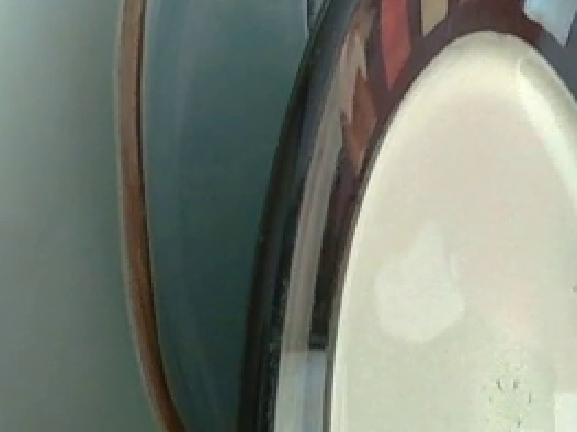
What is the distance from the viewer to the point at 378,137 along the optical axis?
152 mm

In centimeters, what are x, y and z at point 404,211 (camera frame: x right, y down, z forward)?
(2.1, -0.1, 16.1)

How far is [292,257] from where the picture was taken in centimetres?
9.5

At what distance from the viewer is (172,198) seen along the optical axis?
0.420 feet

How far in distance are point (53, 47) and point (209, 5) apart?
0.086ft

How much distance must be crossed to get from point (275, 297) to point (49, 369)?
1.69 inches

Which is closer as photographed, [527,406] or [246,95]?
[246,95]

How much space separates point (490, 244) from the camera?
7.43 inches

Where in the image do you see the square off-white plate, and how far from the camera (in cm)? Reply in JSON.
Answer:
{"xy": [38, 117], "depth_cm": 12.1}

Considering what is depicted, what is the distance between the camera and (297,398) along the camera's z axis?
0.105 meters

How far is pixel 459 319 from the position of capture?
175 mm

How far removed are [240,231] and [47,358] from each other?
0.037m

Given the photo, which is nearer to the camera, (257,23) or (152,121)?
(152,121)

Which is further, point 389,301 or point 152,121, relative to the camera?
point 389,301

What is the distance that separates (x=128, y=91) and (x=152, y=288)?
3.0 cm

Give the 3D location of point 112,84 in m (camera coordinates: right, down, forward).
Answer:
(-0.028, -0.021, 0.134)

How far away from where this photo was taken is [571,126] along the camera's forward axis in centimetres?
22.4

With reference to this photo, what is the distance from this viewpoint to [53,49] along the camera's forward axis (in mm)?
124
